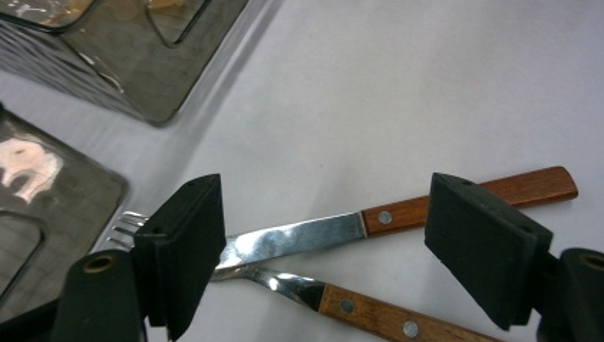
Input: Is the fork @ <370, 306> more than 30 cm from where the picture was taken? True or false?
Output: False.
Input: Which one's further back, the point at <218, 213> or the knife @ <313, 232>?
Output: The knife @ <313, 232>.
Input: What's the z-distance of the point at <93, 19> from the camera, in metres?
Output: Approximately 0.123 m.
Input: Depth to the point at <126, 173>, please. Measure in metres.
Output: Approximately 0.180 m.
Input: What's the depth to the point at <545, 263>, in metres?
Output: Approximately 0.064 m.
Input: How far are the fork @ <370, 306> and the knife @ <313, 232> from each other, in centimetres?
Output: Approximately 4.1 cm.
